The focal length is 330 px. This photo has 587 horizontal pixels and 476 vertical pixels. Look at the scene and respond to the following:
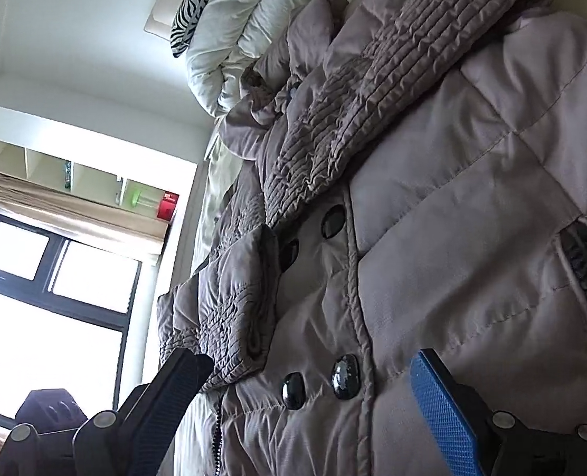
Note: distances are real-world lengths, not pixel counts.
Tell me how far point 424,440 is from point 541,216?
0.333 feet

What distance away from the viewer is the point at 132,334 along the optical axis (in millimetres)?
2077

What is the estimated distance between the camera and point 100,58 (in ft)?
5.38

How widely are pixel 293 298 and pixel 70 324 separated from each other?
2.40 meters

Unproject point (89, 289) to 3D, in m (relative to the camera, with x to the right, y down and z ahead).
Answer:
(-1.564, 0.357, 2.120)

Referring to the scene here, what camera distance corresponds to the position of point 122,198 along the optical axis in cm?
224.0

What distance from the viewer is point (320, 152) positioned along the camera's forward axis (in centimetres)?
24.8

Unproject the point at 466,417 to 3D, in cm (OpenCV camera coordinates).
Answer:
(4.5, 4.5, 6.6)

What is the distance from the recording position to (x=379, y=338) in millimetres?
154

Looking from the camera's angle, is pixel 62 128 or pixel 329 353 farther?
pixel 62 128

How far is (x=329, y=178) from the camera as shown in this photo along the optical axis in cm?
23.7

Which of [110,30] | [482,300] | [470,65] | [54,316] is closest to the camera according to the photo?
[482,300]

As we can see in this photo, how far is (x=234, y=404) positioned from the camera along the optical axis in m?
0.26

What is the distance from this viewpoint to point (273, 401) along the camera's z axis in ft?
0.72

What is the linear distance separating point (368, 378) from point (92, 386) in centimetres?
236.0

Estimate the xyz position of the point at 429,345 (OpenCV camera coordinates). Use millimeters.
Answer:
(58, 45, 125)

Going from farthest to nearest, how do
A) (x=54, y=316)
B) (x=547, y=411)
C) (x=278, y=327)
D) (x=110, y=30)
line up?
(x=54, y=316), (x=110, y=30), (x=278, y=327), (x=547, y=411)

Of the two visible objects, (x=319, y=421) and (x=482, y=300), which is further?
(x=319, y=421)

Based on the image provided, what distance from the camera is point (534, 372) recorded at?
78mm

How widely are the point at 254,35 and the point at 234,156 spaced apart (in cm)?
37.5

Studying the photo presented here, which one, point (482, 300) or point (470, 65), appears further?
point (470, 65)

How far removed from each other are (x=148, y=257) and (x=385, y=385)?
99.62 inches

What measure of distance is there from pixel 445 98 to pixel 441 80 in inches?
0.80
